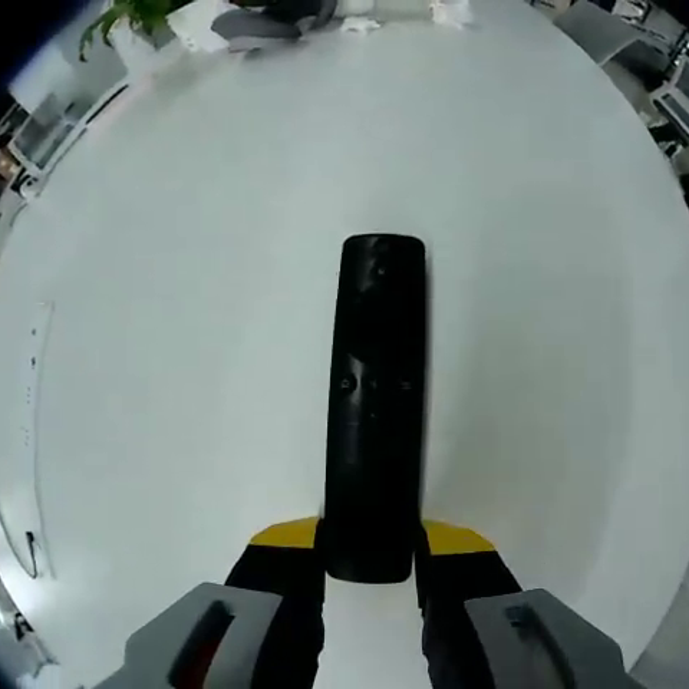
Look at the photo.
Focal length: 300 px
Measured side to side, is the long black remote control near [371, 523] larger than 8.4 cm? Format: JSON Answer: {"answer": false}
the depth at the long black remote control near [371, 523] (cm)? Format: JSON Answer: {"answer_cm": 10.5}
